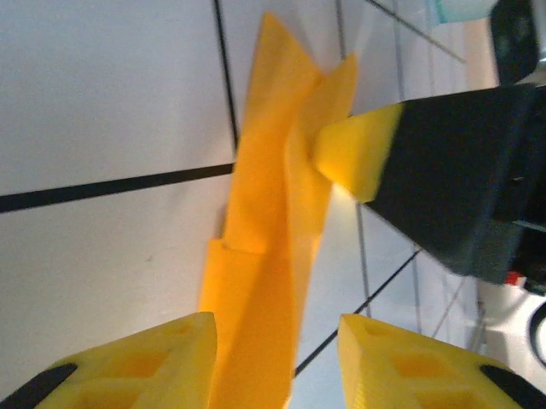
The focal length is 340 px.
**Is it the surface at (325,305) or the surface at (140,142) that's closer to the camera?**
The surface at (140,142) is in front.

**Please report the distance between the lens and the surface at (515,158). I need it in millimetres.**
I'd say 96 mm.

**Could you tell me how far apart the surface at (325,305) and the surface at (391,54) really are? I need it in millimetres.**
approx 199 mm

**Camera distance of the surface at (374,204)? I need it in millimetres.**
The camera is 110 mm from the surface at (374,204).

